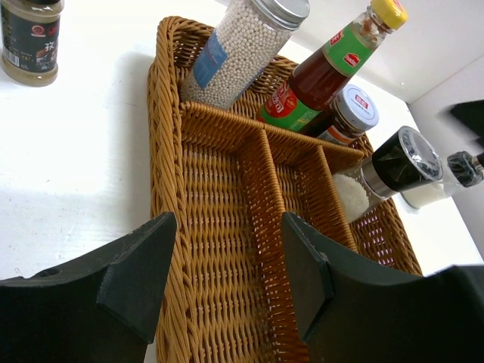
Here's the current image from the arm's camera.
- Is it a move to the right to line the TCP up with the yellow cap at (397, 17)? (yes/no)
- Yes.
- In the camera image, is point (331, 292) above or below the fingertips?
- Below.
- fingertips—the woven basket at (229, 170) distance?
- 174 millimetres.
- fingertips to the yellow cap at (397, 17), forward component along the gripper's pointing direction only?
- 175 millimetres.
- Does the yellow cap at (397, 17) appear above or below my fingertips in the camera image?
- Above.
